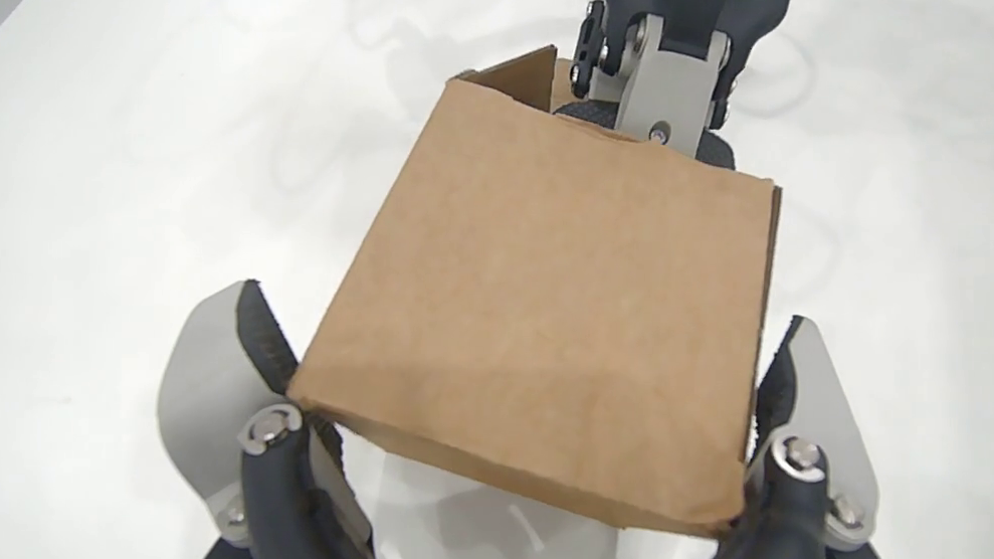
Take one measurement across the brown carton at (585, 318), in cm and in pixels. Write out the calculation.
Physical span ~ 8.7 cm
Edge pixels: (367, 232), (752, 385)
Span in the image = sqrt((752 - 367)**2 + (385 - 232)**2) = 414 px
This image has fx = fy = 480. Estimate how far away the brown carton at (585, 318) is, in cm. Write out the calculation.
Distance = focal length * physical span / span in the image = 480 * 8.7 / 414 = 10.1 cm
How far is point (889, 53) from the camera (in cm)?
26.3
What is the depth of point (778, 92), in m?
0.24
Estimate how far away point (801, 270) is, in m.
0.20
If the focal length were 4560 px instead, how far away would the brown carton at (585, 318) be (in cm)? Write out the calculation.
Distance = focal length * physical span / span in the image = 4560 * 8.7 / 414 = 95.8 cm
